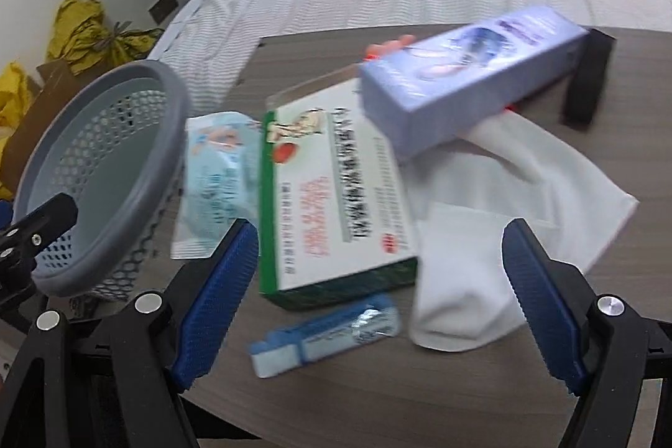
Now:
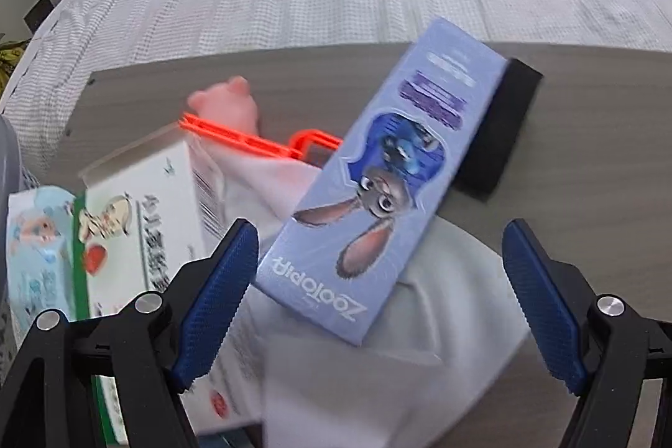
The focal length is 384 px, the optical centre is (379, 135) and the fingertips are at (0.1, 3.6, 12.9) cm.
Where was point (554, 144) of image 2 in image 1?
[637, 98]
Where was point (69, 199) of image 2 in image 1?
[249, 120]
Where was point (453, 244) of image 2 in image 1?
[562, 154]
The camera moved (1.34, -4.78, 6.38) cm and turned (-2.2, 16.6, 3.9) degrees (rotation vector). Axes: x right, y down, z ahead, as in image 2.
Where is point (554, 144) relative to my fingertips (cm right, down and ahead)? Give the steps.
In image 1: (637, 98)
Lens distortion: too large to triangulate
Estimated depth ≈ 18.9 cm
Right of the camera ≈ 9.3 cm
Down from the camera ≈ 0.5 cm
Offset = (right, down, depth) − fingertips = (9.3, 0.5, 18.9) − (0.1, 3.6, 12.9) = (9.2, -3.1, 6.0) cm
Would the fingertips close on that exact spot? no
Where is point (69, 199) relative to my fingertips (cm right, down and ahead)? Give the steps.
In image 1: (249, 120)
Lens distortion: too large to triangulate
Estimated depth ≈ 16.2 cm
Right of the camera ≈ -17.6 cm
Down from the camera ≈ 3.6 cm
Offset = (right, down, depth) − fingertips = (-17.6, 3.6, 16.2) − (0.1, 3.6, 12.9) = (-17.7, 0.0, 3.3) cm
Would the fingertips close on that exact spot? no
